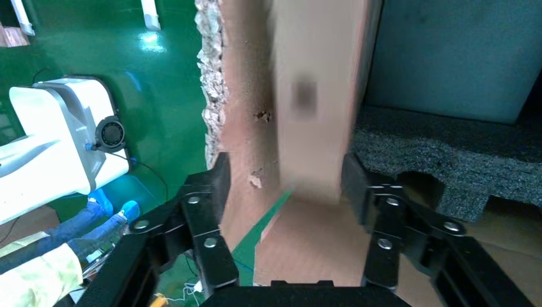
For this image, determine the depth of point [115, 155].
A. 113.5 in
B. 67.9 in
B
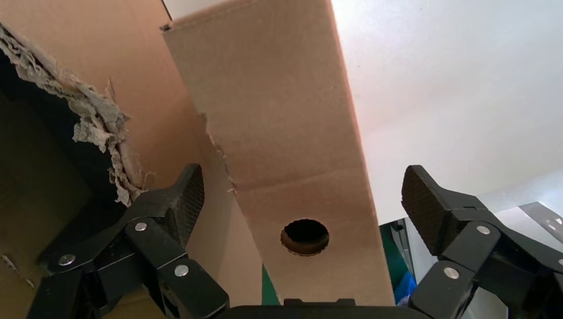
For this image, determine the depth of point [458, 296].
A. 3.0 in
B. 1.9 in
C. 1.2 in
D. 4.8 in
A
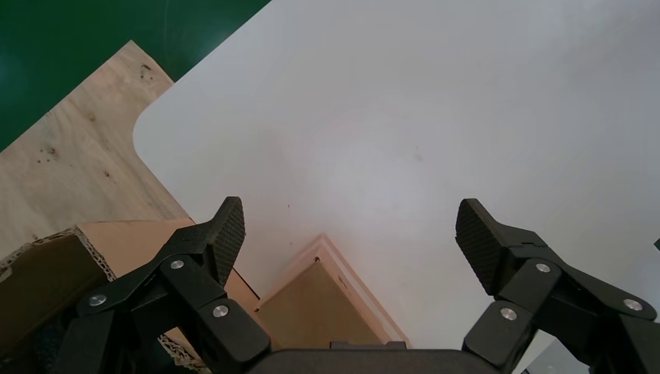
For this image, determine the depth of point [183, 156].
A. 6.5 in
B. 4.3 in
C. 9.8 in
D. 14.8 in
D
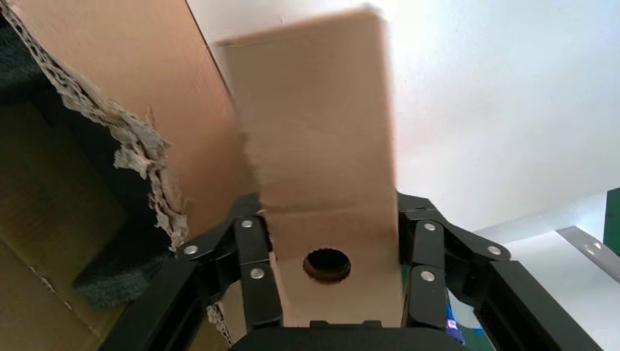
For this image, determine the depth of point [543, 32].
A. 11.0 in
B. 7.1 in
A
